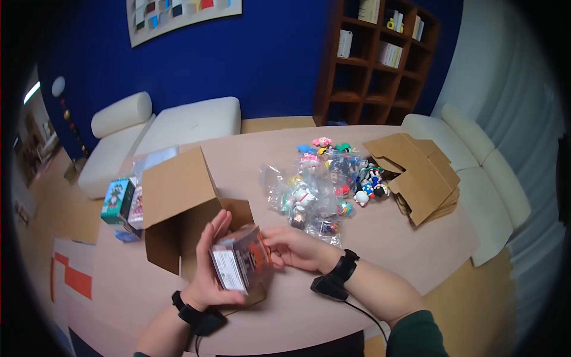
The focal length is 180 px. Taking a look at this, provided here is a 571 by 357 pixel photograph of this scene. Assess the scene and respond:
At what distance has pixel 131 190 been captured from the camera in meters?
0.334

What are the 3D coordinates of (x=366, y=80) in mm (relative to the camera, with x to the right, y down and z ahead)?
(750, -984, 1497)

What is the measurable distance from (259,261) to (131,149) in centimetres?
174.4

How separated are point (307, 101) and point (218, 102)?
0.944m

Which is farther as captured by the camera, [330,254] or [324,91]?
[324,91]

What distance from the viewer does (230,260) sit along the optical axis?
0.720 feet

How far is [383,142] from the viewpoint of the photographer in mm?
539

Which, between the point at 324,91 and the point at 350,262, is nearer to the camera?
the point at 350,262

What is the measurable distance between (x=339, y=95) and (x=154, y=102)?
6.787ft

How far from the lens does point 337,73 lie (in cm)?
144.0

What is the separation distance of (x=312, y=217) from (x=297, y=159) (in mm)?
203

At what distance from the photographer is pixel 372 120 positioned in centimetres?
174.6

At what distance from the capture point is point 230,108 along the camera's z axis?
1.518 meters

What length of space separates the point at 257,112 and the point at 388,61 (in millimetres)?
1521

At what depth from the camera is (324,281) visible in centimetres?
29.0

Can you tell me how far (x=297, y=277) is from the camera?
1.129 ft

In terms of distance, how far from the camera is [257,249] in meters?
0.284

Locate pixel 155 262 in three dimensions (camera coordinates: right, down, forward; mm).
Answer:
(-246, 149, 241)

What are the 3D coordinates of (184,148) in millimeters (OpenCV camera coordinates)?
(-368, -112, 552)

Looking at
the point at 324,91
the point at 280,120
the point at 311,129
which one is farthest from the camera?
the point at 280,120

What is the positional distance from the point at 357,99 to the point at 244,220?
1.724 meters

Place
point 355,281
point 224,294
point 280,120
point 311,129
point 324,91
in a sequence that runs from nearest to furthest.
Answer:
point 224,294 → point 355,281 → point 311,129 → point 324,91 → point 280,120

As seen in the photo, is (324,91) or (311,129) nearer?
(311,129)
